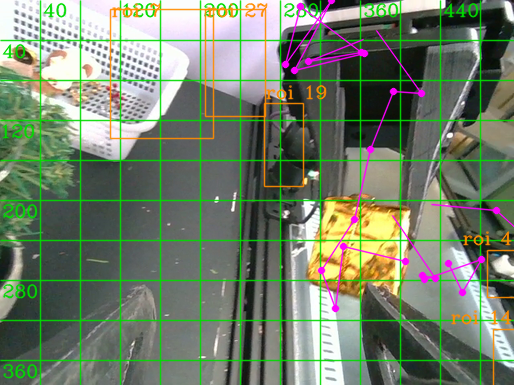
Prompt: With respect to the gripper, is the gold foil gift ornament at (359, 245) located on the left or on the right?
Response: Right

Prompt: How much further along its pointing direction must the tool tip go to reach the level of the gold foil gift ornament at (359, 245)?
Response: 2.2 centimeters

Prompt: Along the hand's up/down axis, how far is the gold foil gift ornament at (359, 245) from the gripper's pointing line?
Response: 0.7 centimeters up

